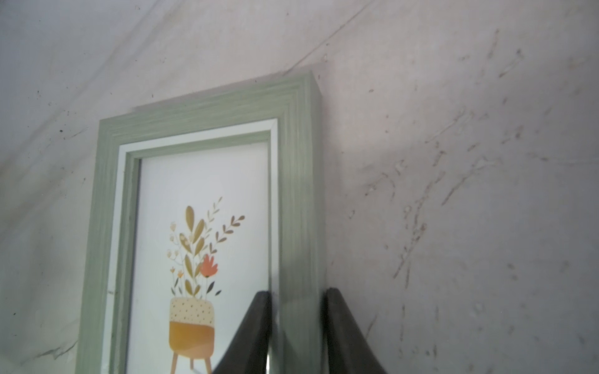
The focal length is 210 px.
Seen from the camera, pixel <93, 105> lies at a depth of 17.5cm.
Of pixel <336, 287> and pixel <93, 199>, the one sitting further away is pixel <93, 199>.
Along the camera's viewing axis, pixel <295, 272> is 9.7cm out.
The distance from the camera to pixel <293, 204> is 10.1cm.
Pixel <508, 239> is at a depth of 7.9cm.
